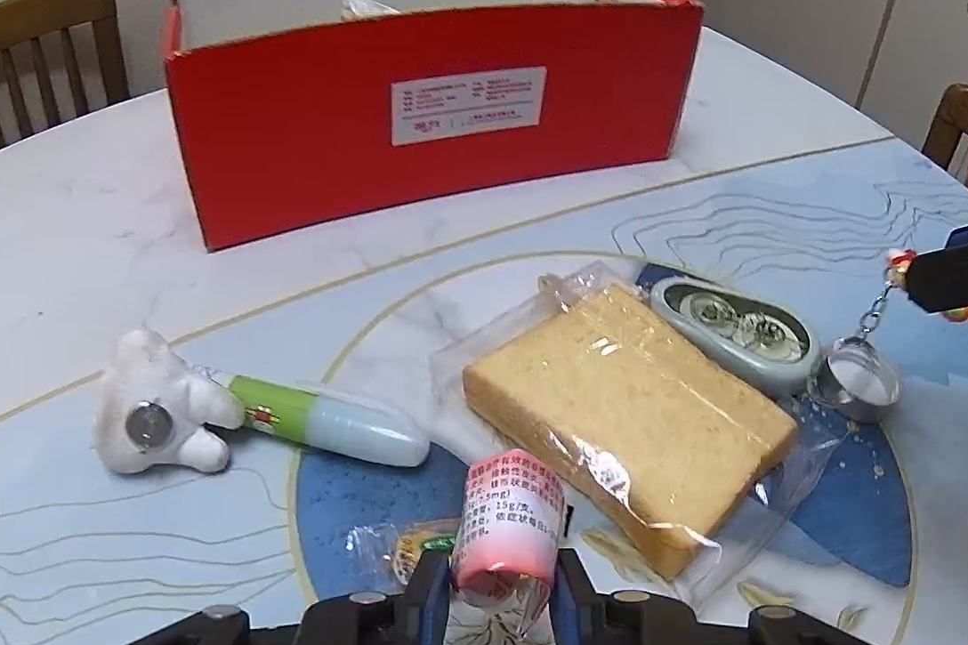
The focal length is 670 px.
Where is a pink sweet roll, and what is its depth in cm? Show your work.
Location: (512, 527)
Edge pixels: (496, 605), (525, 451)
Span in the image = sqrt((525 - 496)^2 + (605 - 451)^2) = 157 px
Real span ≈ 3.5 cm
Distance = focal length * real span / span in the image = 670 * 3.5 / 157 = 14.9 cm
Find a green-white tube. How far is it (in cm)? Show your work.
Location: (336, 424)
Edge pixels: (312, 448), (326, 390)
Span in the image = sqrt((326 - 312)^2 + (448 - 390)^2) = 60 px
Real span ≈ 2.2 cm
Distance = focal length * real span / span in the image = 670 * 2.2 / 60 = 24.6 cm
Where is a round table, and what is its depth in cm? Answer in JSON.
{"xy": [16, 260], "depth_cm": 31.2}
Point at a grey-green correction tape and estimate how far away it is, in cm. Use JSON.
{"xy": [737, 326], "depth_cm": 28.3}
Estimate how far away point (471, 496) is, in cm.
14.6
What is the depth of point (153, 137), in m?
0.40
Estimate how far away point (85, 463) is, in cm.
23.3
